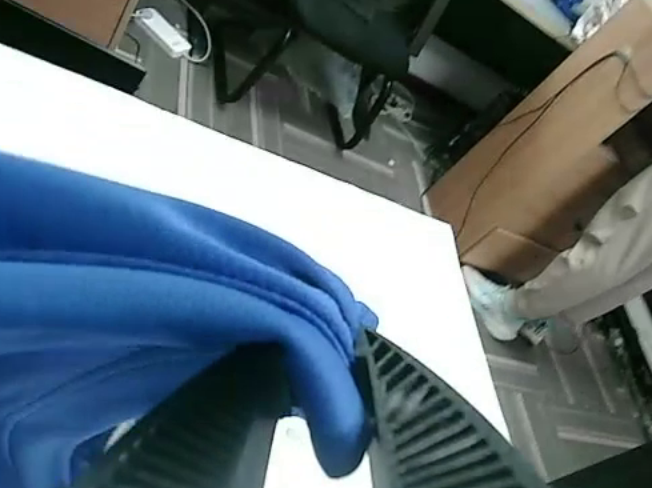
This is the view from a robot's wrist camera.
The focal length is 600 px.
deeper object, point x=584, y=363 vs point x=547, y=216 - point x=584, y=363
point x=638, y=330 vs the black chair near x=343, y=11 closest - the black chair near x=343, y=11
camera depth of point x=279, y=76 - 2.2 m
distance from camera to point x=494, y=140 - 1.9 m
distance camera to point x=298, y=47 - 2.3 m
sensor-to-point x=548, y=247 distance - 2.0 m
